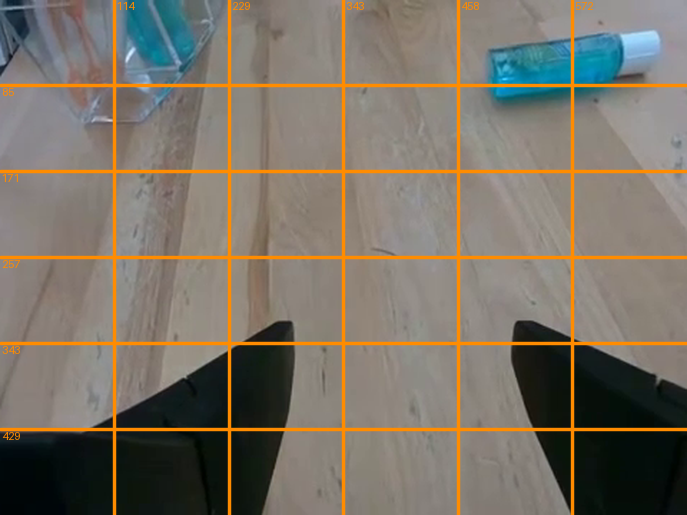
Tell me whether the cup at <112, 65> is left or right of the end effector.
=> Left.
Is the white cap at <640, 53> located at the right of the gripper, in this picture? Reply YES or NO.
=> YES.
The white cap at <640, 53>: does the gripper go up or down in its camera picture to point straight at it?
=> Up.
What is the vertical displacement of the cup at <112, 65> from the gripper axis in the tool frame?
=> 7.0 centimetres up.
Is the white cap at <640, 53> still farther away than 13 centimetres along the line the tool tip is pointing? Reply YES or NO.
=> YES.
